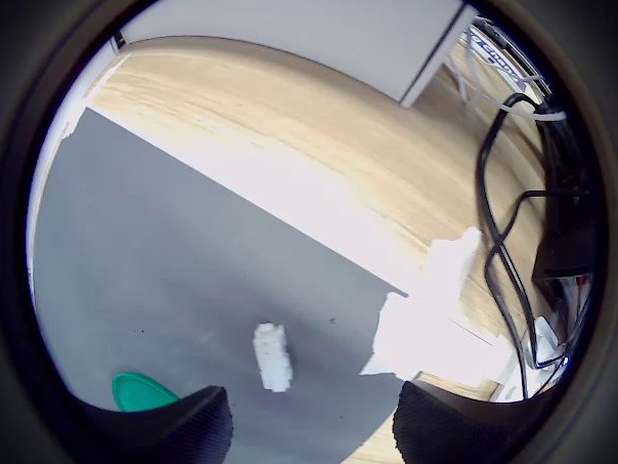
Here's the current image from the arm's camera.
nearer to lens (the lid @ (142,392) / pixel (498,97)): lid @ (142,392)
the lid @ (142,392) distance from the terminal @ (272,356) (centimetres): 10.1
d(pixel (378,367), pixel (411,141)) (centimetres): 12.1
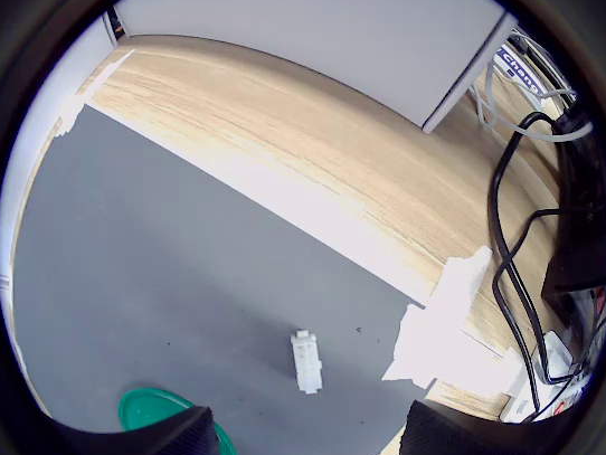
pixel (164,395) distance from pixel (296,5) (centimetres): 23.4
d(the terminal @ (306,361), pixel (385,286)) (centimetres): 5.8
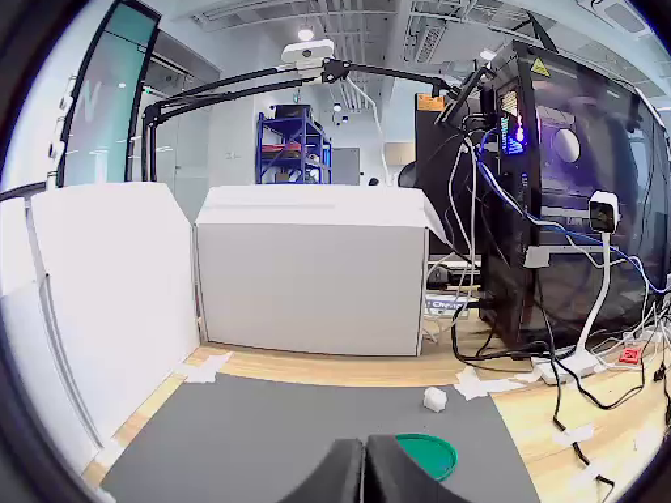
the black equipment rack @ (578,205) distance from pixel (518,52) (centimetres): 24.6
d(the blue shelf @ (294,148), pixel (601,58)) (centimetres): 436.3
